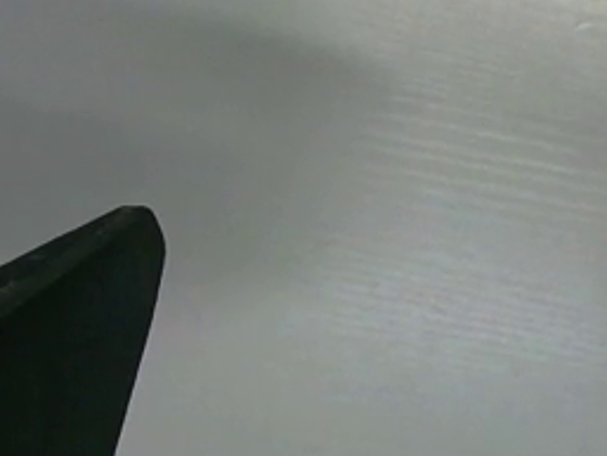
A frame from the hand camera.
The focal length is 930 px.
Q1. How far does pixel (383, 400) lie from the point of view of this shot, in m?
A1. 0.277

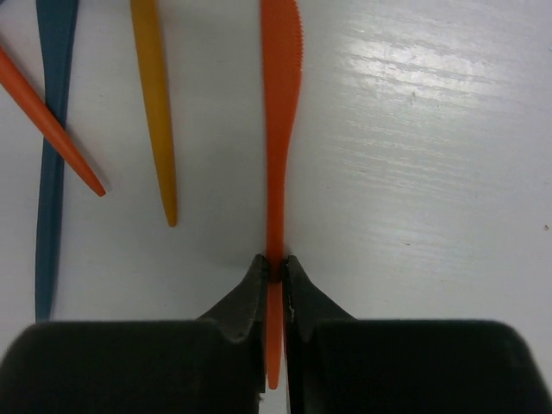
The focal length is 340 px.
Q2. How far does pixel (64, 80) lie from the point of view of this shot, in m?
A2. 0.124

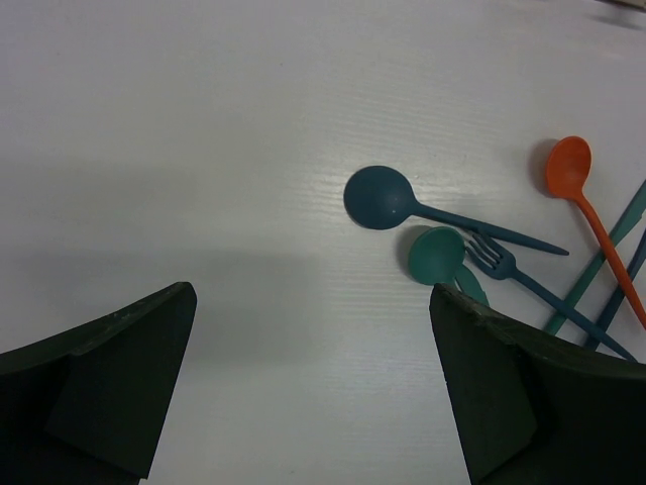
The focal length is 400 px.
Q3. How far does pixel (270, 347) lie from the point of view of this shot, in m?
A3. 0.260

